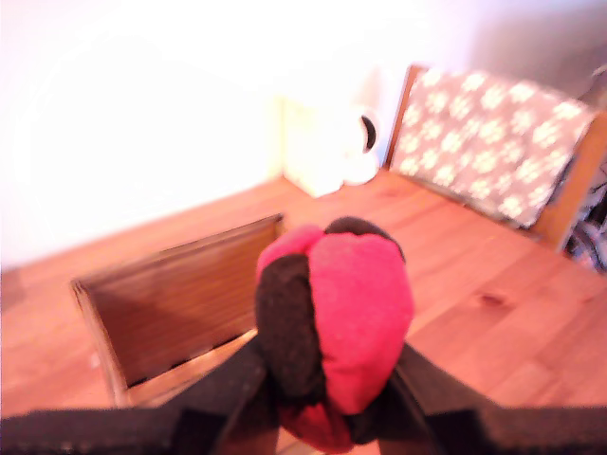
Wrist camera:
Estimate the real-world distance between the surface at (x=407, y=22) and the surface at (x=71, y=293).
(A) 0.957 m
(B) 0.429 m
(C) 0.641 m
(C) 0.641 m
Tell me the distance between the surface at (x=360, y=395) and the surface at (x=572, y=104).
(A) 0.208 m
(B) 0.621 m
(C) 1.072 m
(D) 0.359 m
(B) 0.621 m
What distance separates the surface at (x=360, y=395) from the camera?
(A) 0.048 m
(B) 0.027 m
(C) 0.157 m
(D) 0.087 m
(D) 0.087 m
Find how much deeper the surface at (x=572, y=104) is than the surface at (x=436, y=359) in this image.
(A) 0.014 m
(B) 0.030 m
(C) 0.064 m
(D) 0.137 m
(D) 0.137 m
Taking depth into account, what's the distance between the surface at (x=434, y=320) and the surface at (x=395, y=416)?
(A) 0.199 m
(B) 0.406 m
(C) 0.048 m
(D) 0.098 m
(B) 0.406 m
What is the depth value of the surface at (x=407, y=22)?
(A) 0.709 m
(B) 1.086 m
(A) 0.709 m
